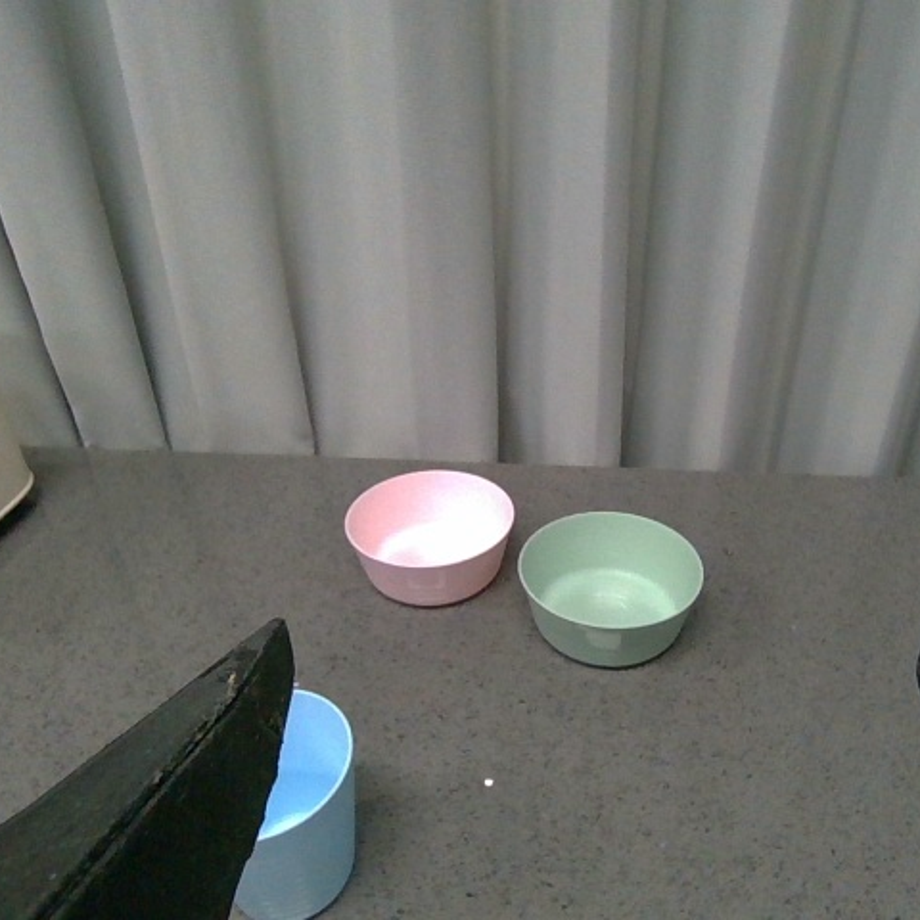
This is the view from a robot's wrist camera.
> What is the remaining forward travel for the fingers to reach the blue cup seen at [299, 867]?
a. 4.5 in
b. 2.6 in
a
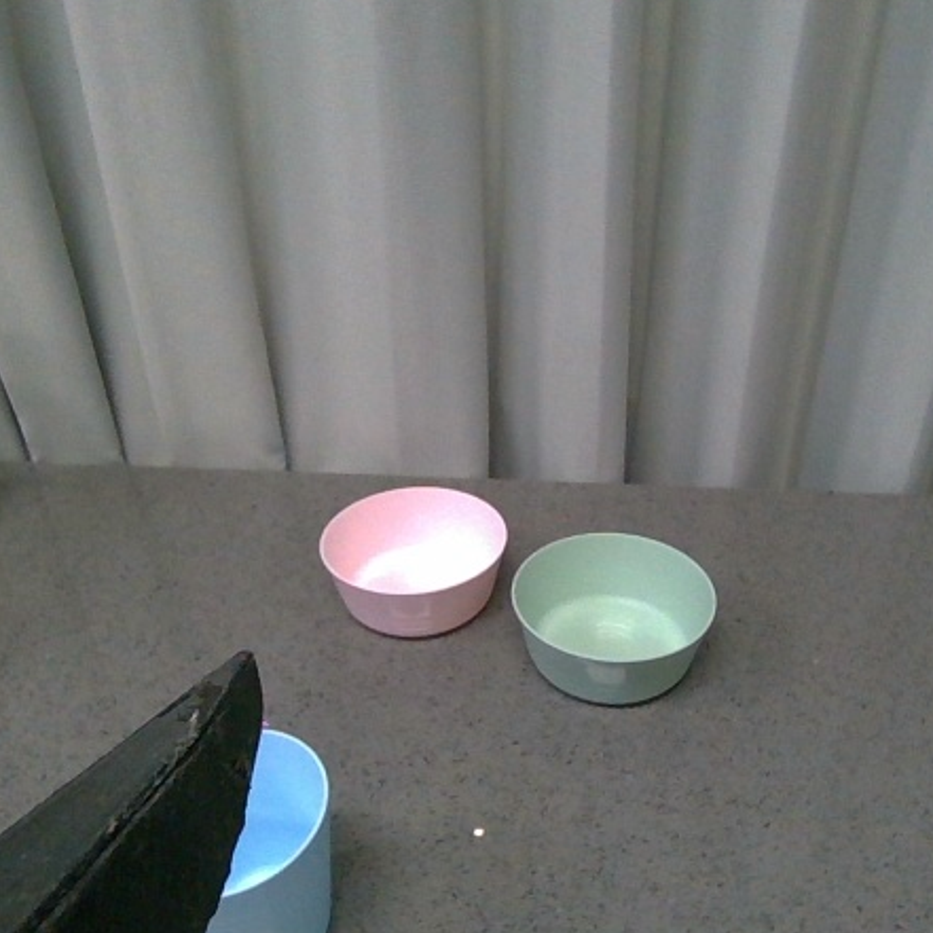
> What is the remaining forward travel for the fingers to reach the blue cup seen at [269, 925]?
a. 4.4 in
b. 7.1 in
a
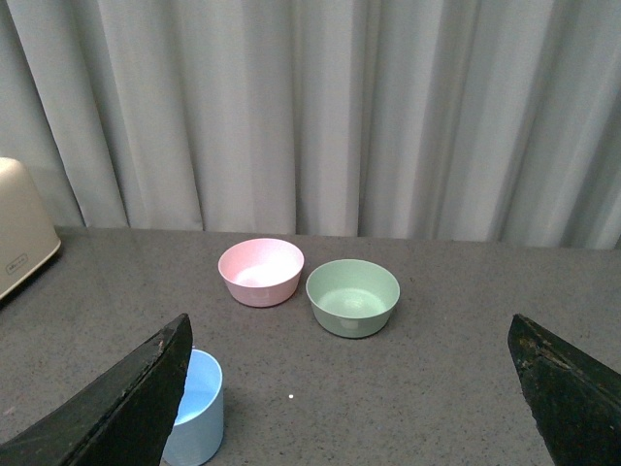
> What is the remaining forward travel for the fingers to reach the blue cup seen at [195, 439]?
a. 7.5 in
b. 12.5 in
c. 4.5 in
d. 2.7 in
c
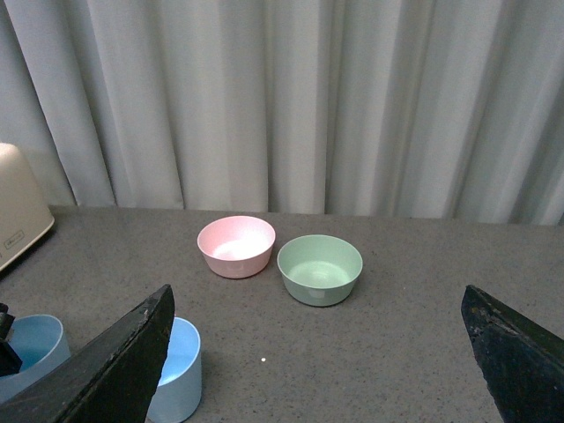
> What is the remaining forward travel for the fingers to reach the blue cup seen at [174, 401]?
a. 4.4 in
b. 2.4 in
a
